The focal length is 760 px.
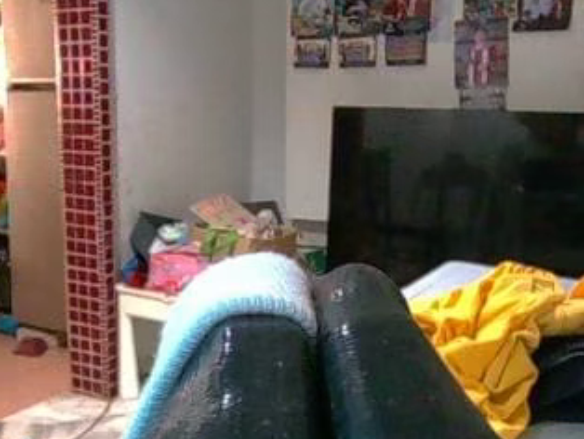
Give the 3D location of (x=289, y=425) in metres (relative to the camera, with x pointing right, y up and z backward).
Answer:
(0.000, -0.018, -0.063)

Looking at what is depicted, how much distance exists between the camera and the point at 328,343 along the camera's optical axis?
7.6 cm

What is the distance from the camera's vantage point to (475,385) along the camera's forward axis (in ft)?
2.461

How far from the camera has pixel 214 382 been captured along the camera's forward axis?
0.067m

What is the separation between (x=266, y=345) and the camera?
72 mm

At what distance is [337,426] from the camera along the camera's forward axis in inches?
2.57

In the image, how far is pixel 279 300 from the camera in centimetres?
7.9

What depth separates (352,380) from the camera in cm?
6.9

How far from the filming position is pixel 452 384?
71 mm

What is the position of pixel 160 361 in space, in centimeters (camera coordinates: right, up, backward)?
(-1.3, -1.5, -7.5)

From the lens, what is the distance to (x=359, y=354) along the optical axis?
0.237 feet
